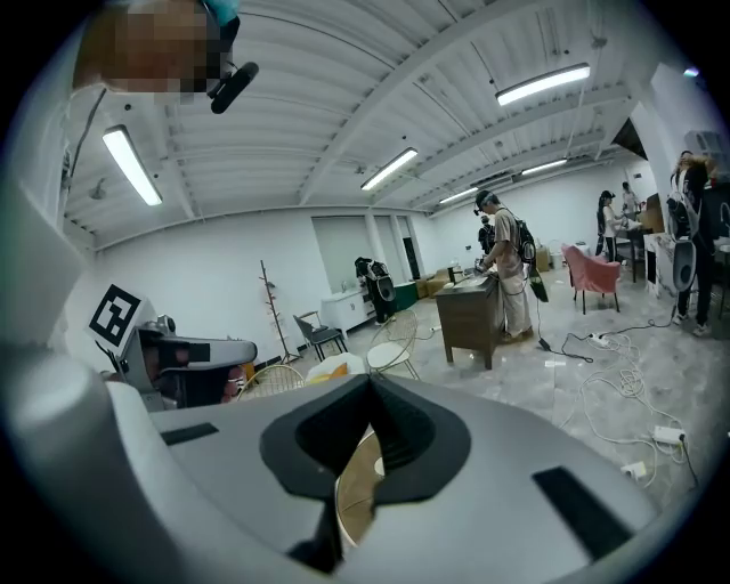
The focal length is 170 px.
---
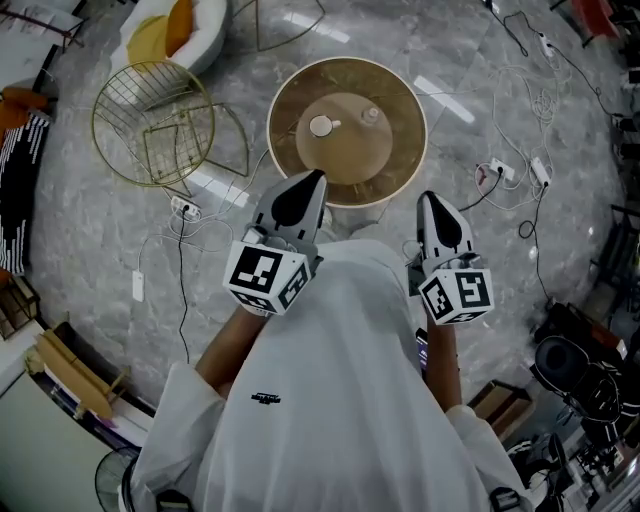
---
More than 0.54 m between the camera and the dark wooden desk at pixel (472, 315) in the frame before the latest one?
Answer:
yes
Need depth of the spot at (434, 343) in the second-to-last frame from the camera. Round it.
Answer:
Looks like 2.1 m.
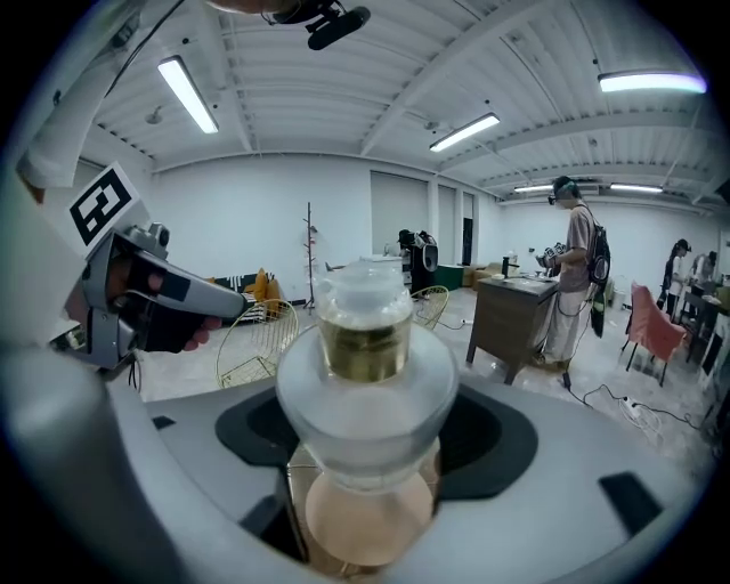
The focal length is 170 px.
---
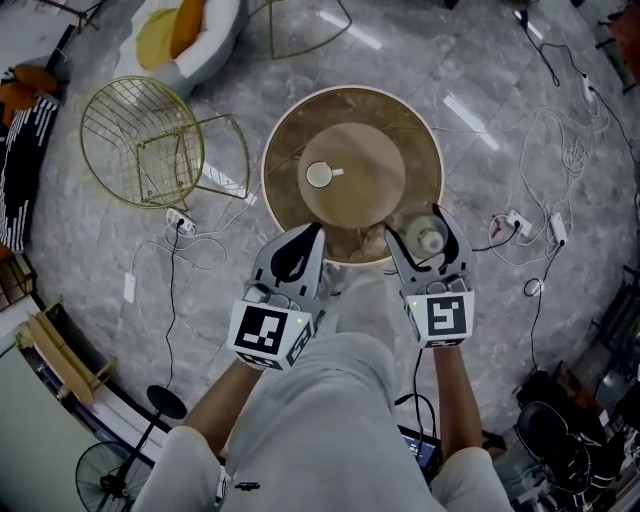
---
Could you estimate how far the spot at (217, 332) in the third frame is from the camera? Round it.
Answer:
It's 1.9 m away.
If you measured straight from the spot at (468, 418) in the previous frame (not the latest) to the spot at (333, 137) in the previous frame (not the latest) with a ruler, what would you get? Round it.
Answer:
~3.5 m
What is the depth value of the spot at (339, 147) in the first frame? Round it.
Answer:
It's about 1.8 m away.
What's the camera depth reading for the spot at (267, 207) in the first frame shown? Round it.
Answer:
The camera is 2.7 m from the spot at (267, 207) in the first frame shown.
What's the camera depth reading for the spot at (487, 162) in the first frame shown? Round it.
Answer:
3.0 m from the camera.
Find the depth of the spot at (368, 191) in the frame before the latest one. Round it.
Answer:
The spot at (368, 191) in the frame before the latest one sits about 3.1 m away.
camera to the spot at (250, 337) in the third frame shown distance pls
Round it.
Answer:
The spot at (250, 337) in the third frame shown sits about 1.9 m away.
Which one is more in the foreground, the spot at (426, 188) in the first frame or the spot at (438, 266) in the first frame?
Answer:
the spot at (426, 188) in the first frame
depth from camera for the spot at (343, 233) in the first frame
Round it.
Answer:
It's 4.0 m away.
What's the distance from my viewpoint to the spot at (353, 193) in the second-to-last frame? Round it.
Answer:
The depth is 3.0 m.
